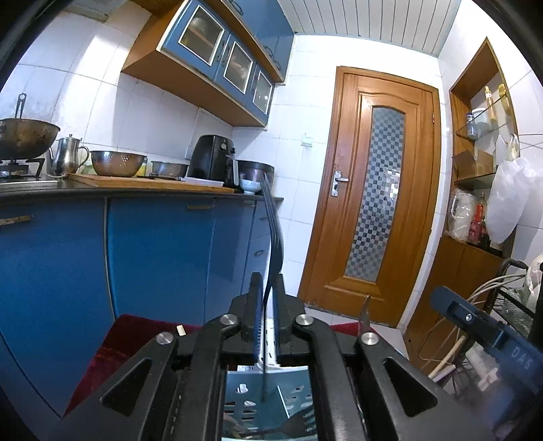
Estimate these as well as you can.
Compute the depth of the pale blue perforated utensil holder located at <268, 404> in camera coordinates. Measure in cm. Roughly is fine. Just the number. 14
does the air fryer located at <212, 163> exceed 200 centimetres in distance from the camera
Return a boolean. False
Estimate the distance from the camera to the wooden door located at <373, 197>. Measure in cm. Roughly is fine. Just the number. 133
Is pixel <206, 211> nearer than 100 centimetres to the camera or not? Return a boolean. True
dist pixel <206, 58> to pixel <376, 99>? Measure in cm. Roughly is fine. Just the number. 122
